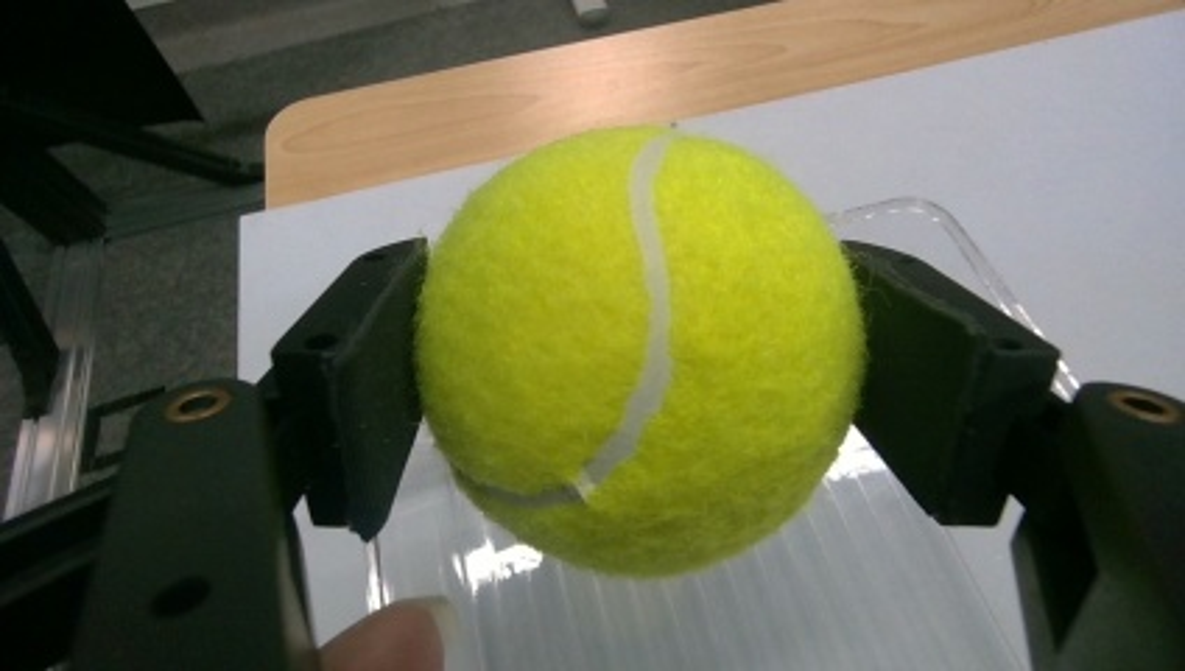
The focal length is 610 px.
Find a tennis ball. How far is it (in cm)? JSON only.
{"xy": [638, 328], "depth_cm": 7.7}
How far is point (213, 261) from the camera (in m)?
1.076
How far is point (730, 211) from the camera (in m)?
0.083
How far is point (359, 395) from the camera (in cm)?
7.8
